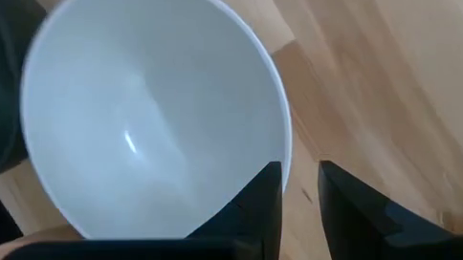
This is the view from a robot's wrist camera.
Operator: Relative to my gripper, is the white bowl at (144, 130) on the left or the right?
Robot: left
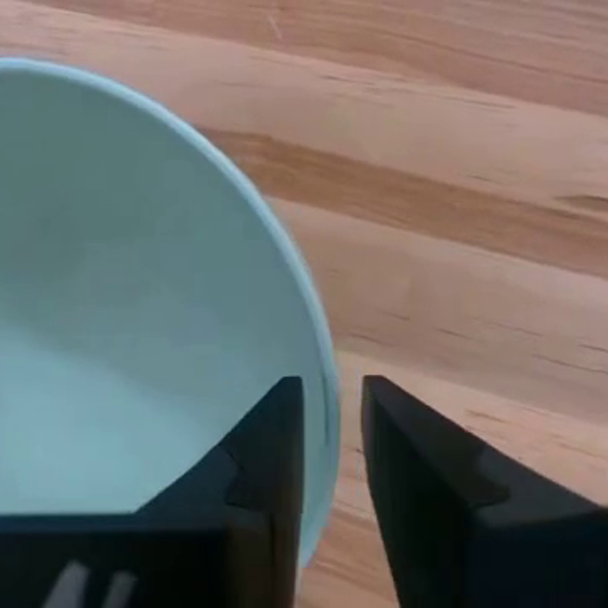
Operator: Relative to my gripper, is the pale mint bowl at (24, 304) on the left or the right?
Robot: left
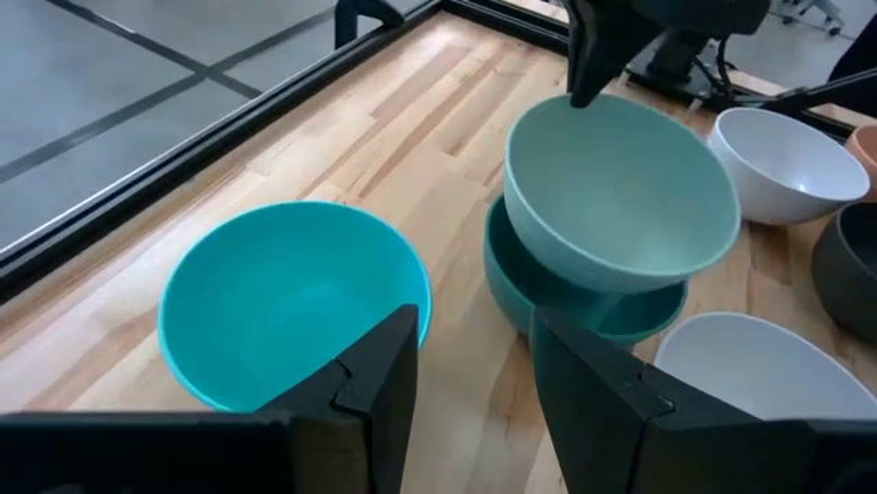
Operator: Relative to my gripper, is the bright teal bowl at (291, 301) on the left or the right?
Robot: left
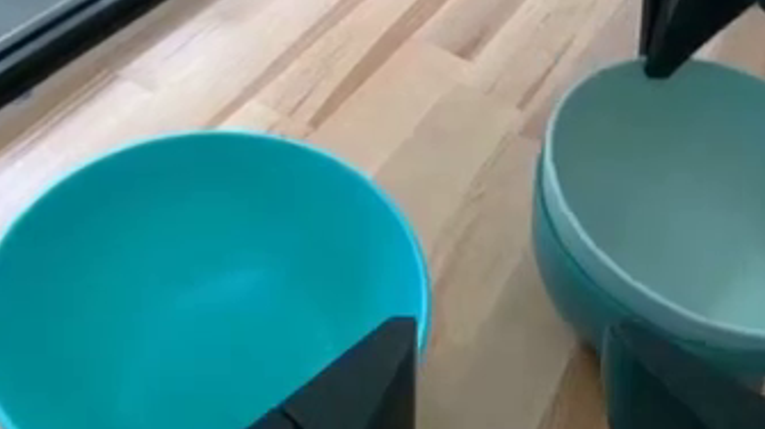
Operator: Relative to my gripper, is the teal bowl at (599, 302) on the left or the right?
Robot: right
